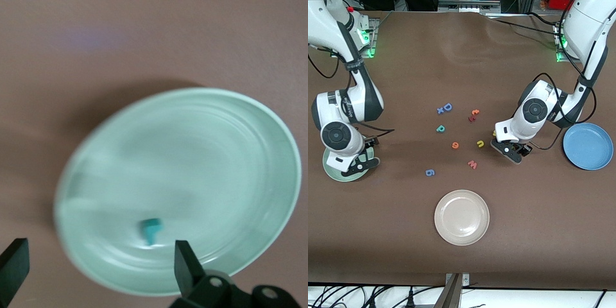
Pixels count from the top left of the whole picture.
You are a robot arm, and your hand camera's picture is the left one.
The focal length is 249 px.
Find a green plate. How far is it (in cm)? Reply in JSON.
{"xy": [221, 155], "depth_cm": 20.3}
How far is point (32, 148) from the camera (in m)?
0.190
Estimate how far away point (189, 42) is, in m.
0.171
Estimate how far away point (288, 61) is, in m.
0.184
